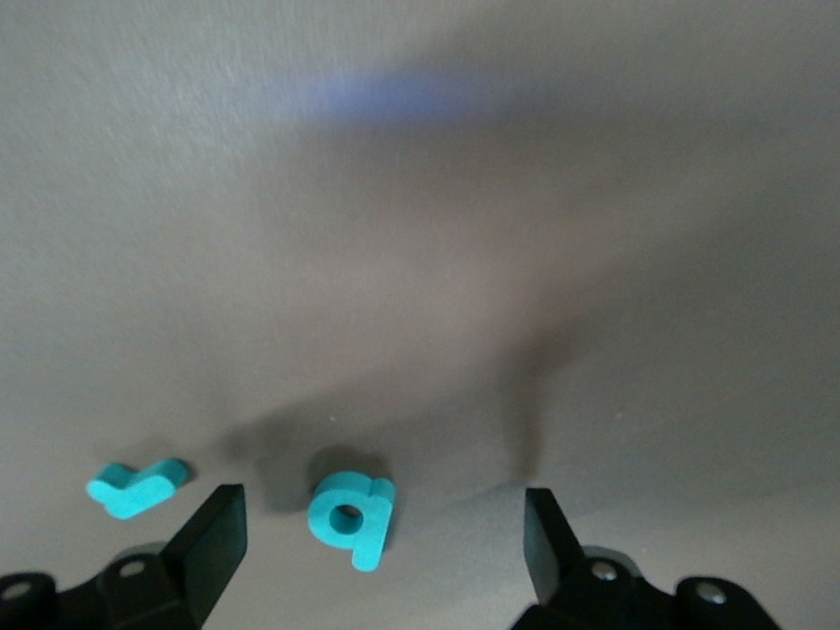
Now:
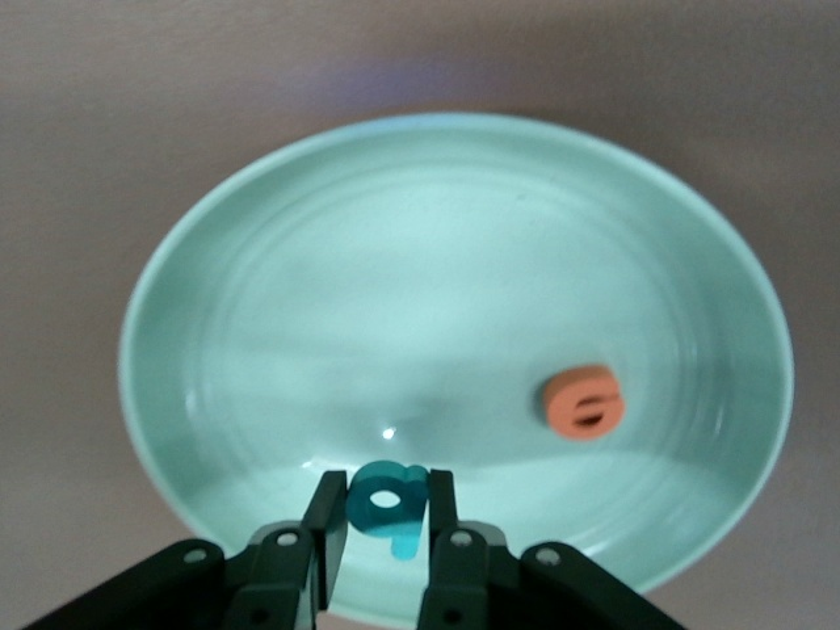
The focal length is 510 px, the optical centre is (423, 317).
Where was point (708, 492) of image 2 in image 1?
out of view
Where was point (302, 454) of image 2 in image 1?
out of view
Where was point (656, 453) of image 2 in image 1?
out of view
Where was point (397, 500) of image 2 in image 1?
moved
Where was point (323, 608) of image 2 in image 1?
on the gripper
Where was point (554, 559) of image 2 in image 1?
on the gripper
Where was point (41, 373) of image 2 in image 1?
out of view
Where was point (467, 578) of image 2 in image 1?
on the gripper
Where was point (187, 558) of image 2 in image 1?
on the gripper
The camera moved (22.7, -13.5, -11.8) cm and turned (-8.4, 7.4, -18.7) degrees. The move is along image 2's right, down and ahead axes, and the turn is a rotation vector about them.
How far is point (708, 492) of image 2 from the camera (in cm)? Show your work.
Match in image 1: out of view, so can't triangulate
Estimated depth ≈ 16.9 cm
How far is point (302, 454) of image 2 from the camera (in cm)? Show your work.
Match in image 1: out of view, so can't triangulate
Estimated depth ≈ 19.1 cm
